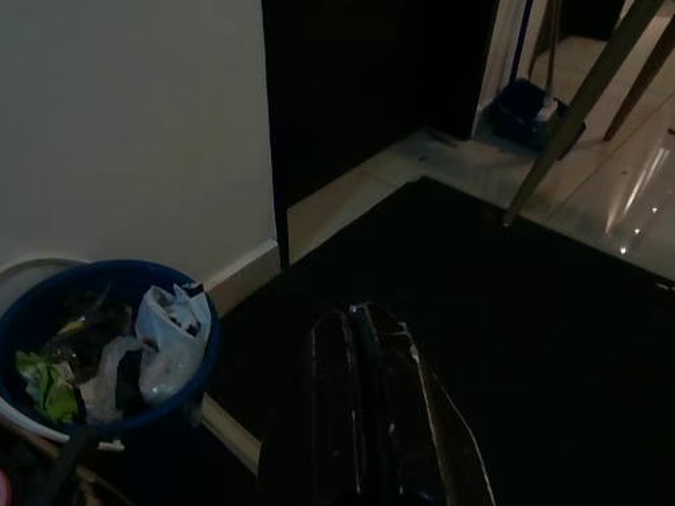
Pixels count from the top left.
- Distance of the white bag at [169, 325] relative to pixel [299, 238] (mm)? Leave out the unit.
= 570
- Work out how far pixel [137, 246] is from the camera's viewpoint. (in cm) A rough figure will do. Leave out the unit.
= 89
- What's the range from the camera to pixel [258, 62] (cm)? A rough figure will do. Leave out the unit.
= 93
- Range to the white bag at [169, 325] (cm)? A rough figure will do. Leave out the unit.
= 74
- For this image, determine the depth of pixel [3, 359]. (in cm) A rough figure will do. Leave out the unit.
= 68
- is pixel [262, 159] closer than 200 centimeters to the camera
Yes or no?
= Yes.
